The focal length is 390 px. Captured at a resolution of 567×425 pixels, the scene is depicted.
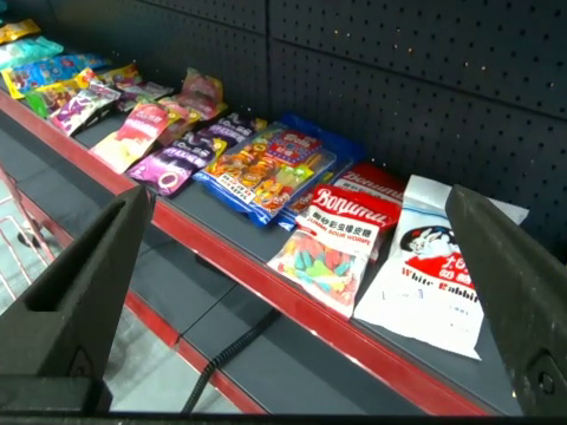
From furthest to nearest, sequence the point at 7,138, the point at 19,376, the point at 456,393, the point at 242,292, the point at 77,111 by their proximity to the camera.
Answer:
the point at 7,138 > the point at 242,292 > the point at 77,111 > the point at 456,393 > the point at 19,376

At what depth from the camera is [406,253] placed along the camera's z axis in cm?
49.5

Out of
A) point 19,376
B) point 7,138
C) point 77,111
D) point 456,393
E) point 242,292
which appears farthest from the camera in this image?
point 7,138

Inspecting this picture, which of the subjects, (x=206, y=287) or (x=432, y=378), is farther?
(x=206, y=287)

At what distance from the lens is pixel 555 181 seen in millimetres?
539

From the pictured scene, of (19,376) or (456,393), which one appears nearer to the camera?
(19,376)

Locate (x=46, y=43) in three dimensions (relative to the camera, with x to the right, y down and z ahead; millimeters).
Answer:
(-670, -480, 1076)

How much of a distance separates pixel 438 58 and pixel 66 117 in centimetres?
70.4

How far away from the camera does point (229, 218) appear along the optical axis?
23.20 inches

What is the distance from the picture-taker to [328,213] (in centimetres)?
55.1

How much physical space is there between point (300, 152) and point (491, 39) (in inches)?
12.00

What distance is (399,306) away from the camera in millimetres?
469

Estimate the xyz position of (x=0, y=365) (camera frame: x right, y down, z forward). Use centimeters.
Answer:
(-4.9, 2.7, 6.6)

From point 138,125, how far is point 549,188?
0.678 m

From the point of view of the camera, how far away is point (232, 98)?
0.838 metres

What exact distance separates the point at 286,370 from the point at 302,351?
5.6 cm

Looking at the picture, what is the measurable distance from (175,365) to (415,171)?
0.728 meters

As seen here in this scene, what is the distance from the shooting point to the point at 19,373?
0.065 meters

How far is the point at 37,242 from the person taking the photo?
1.164 metres

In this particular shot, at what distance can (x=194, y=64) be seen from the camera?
85.0 cm

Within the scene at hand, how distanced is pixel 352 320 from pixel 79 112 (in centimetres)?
68.3

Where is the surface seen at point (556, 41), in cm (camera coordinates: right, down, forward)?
(30.7, -19.2, 45.2)

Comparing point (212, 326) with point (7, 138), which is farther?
point (7, 138)
